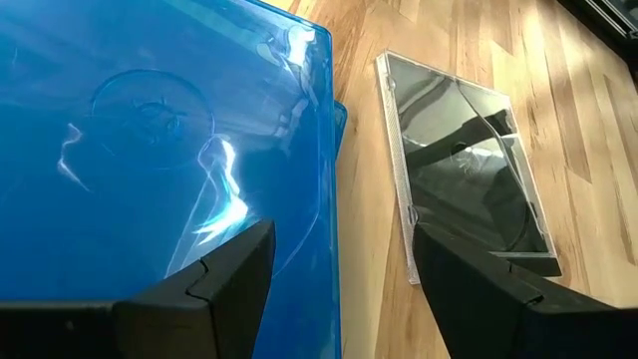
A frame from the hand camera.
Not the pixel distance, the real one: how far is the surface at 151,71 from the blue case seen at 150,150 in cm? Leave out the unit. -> 3.5
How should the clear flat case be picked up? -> Gently, by its edges
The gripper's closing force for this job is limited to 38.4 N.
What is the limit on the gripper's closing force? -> 38.4 N
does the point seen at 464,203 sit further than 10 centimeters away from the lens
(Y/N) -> Y
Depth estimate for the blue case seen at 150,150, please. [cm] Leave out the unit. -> 11.9
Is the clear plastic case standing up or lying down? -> It is lying down flat.
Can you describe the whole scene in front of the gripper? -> A shiny, see-through blue plastic item fills much of the left side, and a clear flat case with dark reflections is on the right. Both are on a surface with a wood-plank pattern. Two black gripper fingers reach in from the bottom.
